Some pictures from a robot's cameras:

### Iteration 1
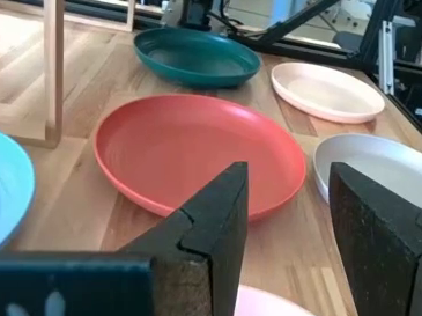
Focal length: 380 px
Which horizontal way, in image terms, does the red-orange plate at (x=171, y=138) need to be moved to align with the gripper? right

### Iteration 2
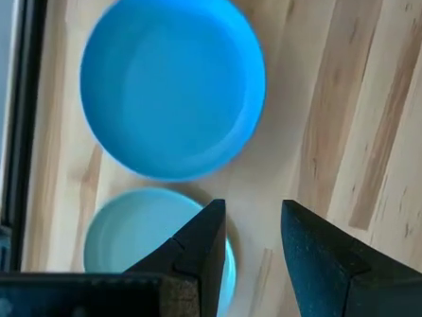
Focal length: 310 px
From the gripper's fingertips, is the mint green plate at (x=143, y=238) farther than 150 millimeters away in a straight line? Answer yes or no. yes
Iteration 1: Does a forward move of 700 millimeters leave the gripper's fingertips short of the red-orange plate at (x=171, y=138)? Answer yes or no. no
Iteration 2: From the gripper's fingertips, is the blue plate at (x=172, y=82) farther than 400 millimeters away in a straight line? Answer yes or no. no
